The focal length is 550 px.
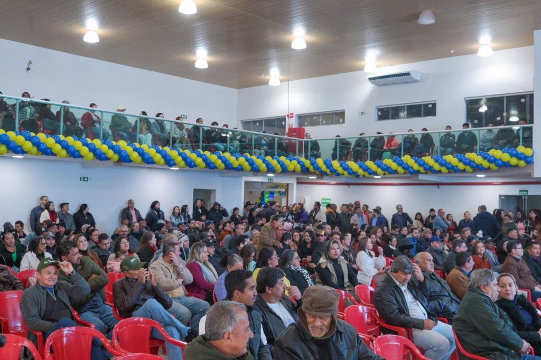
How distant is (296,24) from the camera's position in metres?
15.1

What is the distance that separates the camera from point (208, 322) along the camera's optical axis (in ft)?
10.1

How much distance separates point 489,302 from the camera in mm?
4840

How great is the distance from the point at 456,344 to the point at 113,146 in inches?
403

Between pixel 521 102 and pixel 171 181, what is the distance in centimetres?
1146

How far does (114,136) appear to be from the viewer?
1362cm

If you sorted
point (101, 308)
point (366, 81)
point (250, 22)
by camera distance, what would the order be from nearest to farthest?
point (101, 308)
point (250, 22)
point (366, 81)

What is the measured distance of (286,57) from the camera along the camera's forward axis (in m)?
18.8

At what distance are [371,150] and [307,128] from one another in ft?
16.5

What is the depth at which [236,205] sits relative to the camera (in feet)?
65.1

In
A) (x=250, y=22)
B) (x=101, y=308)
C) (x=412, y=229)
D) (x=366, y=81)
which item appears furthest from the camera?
(x=366, y=81)

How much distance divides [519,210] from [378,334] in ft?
39.3

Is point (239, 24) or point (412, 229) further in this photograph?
point (239, 24)

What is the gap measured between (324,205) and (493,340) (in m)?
16.9

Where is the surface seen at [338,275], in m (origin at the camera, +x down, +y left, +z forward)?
(1.35, -0.96, 7.79)

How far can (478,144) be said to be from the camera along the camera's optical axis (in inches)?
603

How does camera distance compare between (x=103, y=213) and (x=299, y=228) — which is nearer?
(x=299, y=228)

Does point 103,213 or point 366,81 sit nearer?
point 103,213

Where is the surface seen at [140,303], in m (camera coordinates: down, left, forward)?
(1.27, 1.34, 5.66)

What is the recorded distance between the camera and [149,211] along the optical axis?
17406 millimetres

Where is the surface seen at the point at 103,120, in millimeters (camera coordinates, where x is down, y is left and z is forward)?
(-1458, 4101, 13469)

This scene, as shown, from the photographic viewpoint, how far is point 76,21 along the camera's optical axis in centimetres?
1522

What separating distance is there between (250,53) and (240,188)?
480 cm
